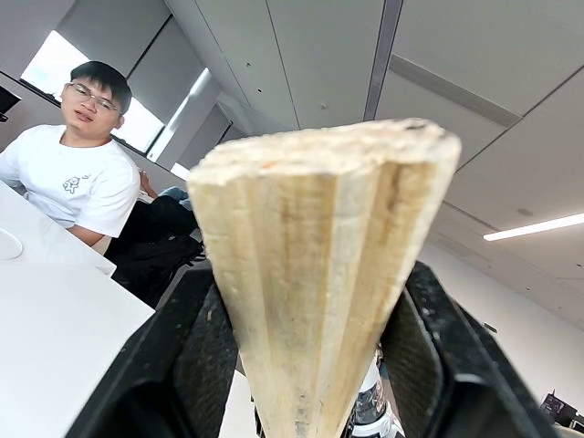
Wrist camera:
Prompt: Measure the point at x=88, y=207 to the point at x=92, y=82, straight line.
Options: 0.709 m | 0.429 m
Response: 0.429 m

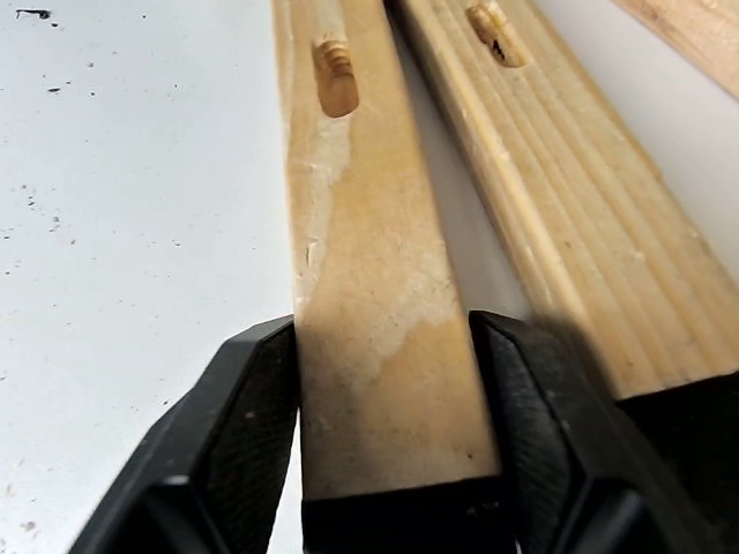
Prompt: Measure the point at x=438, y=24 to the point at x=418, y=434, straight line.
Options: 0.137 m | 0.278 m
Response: 0.137 m

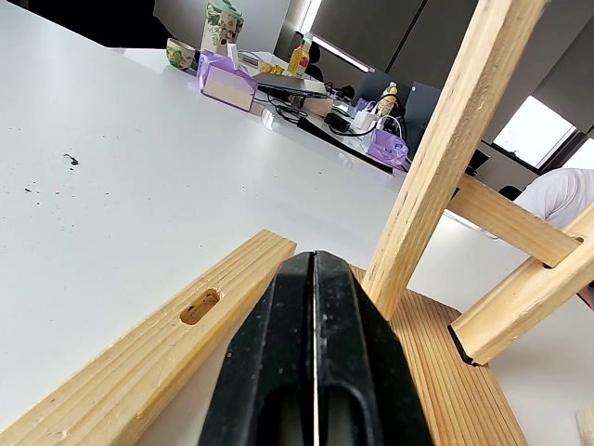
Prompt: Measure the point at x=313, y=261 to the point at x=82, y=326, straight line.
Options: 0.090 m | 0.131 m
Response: 0.131 m

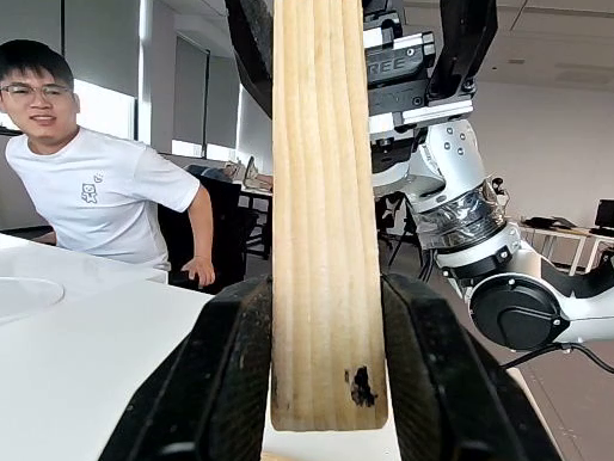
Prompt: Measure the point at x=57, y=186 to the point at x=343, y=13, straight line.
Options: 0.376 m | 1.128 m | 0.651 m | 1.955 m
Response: 1.128 m

